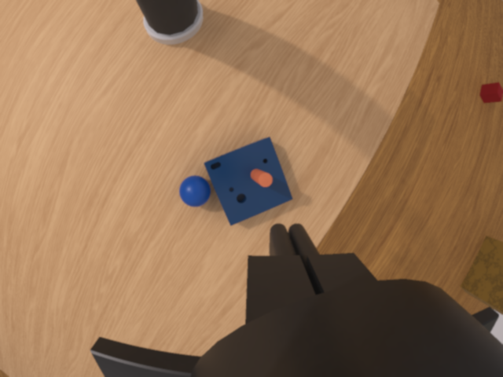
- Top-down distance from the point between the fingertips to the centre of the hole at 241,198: 1.4 centimetres
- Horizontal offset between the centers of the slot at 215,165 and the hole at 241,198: 5.5 centimetres
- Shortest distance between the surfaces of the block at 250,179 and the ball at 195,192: 0.5 centimetres
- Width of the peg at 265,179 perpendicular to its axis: 1.6 centimetres
